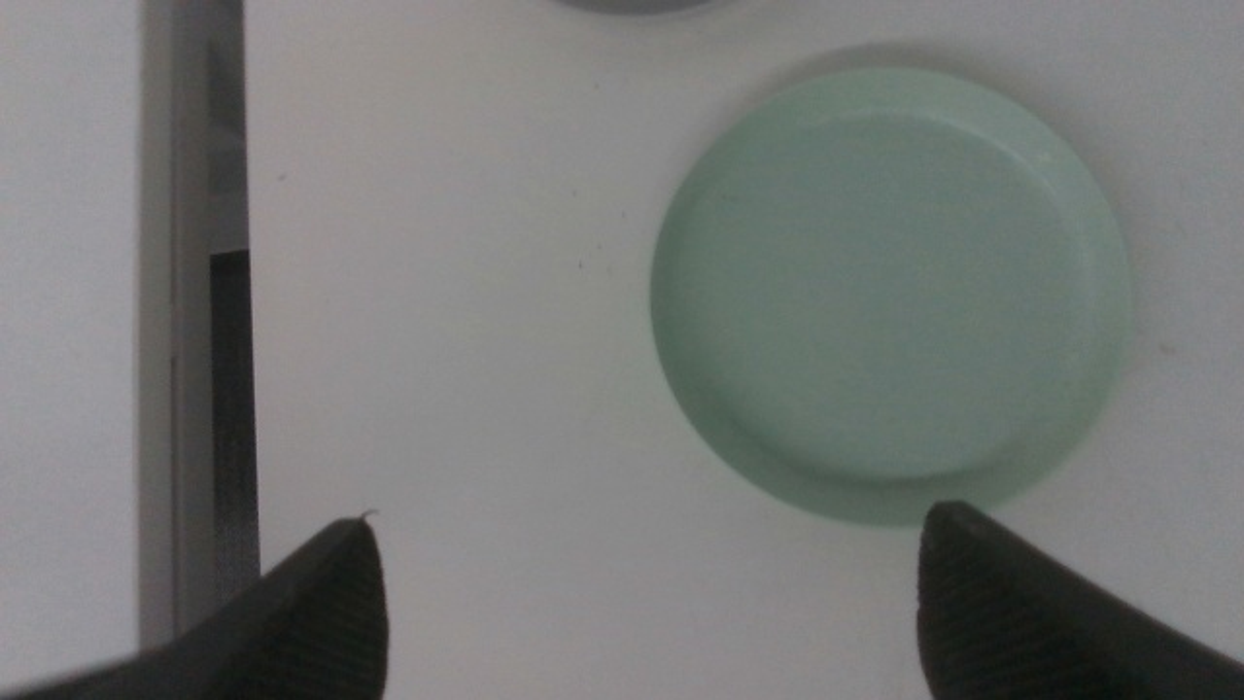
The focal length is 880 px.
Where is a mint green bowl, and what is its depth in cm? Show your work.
Position in the image: (893, 292)
Edge pixels: (703, 157), (1079, 439)
Size in the image = sqrt((1079 - 703)^2 + (439 - 157)^2) = 470 px
True size: about 19.1 cm
Distance = focal length * true size / size in the image = 880 * 19.1 / 470 = 35.8 cm
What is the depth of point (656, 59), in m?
0.407
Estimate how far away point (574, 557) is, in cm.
37.0
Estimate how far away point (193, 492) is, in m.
0.421
